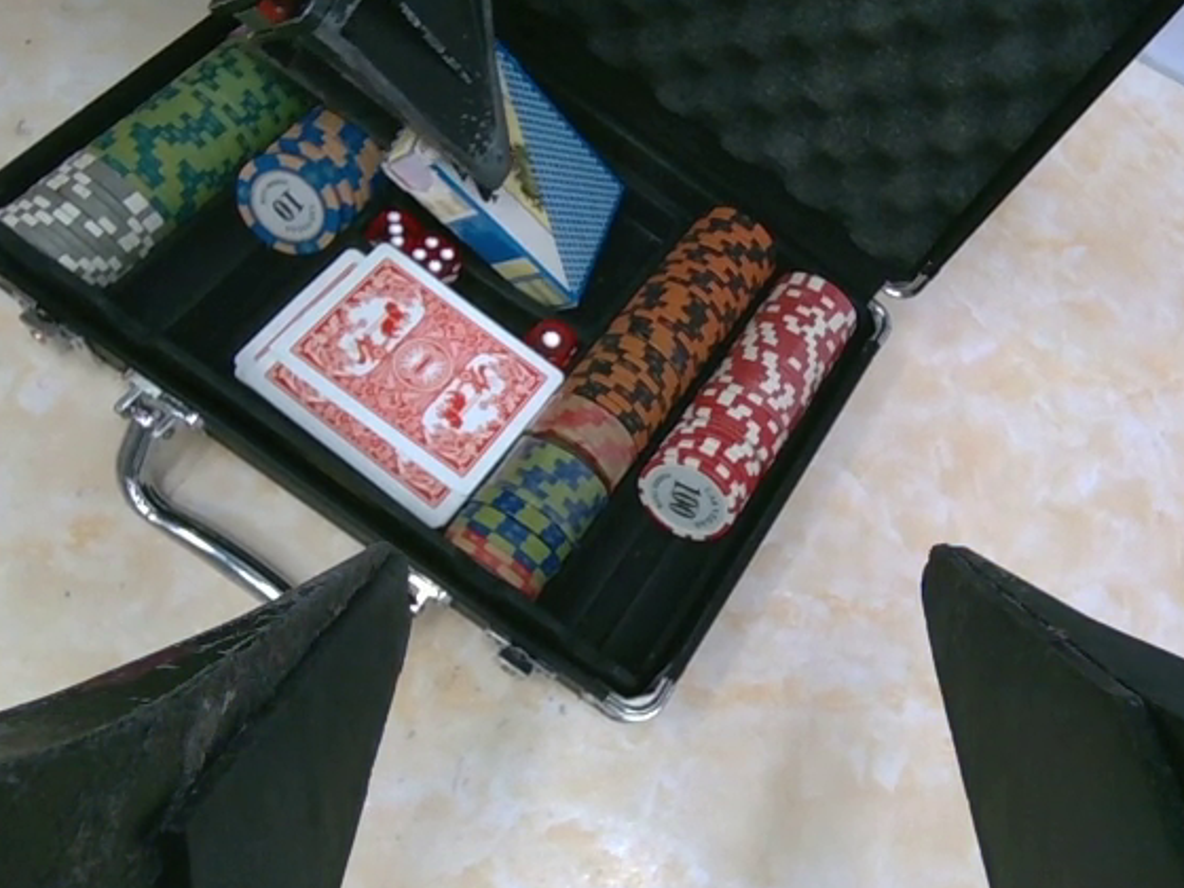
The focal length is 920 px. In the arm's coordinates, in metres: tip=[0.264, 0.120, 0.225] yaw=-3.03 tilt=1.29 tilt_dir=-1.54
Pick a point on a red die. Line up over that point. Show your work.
Red die: pixel (548, 339)
Going straight down, the gripper lands at: (528, 713)
Error right in the image ~ -0.006 m, after correcting for the viewing angle (in raw pixels, the point is right of the landing spot)
Error up in the image ~ 0.137 m
Image right, in the arm's axes = (cos(yaw), sin(yaw)) = (cos(-3.03), sin(-3.03)) = (-0.994, -0.111)
Image up, in the arm's axes = (-sin(yaw), cos(yaw)) = (0.111, -0.994)
Move = error right * image right + error up * image up = -0.006 * (-0.994, -0.111) + 0.137 * (0.111, -0.994) = (0.021, -0.136) m
Goal = tip + move = (0.264, 0.120) + (0.021, -0.136) = (0.285, -0.016) m
Length of the move = sqrt(0.021**2 + (-0.136)**2) = 0.138 m
Lined up to begin with (within 0.02 m)? 0.138 >= 0.02, so no
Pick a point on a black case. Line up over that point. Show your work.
Black case: pixel (817, 75)
Going straight down, the gripper lands at: (528, 713)
Error right in the image ~ 0.084 m
Error up in the image ~ 0.233 m
Image right, in the arm's axes = (cos(yaw), sin(yaw)) = (cos(-3.03), sin(-3.03)) = (-0.994, -0.111)
Image up, in the arm's axes = (-sin(yaw), cos(yaw)) = (0.111, -0.994)
Move = error right * image right + error up * image up = 0.084 * (-0.994, -0.111) + 0.233 * (0.111, -0.994) = (-0.058, -0.241) m
Goal = tip + move = (0.264, 0.120) + (-0.058, -0.241) = (0.206, -0.121) m
Length of the move = sqrt((-0.058)**2 + (-0.241)**2) = 0.248 m
Lined up to begin with (within 0.02 m)? 0.248 >= 0.02, so no
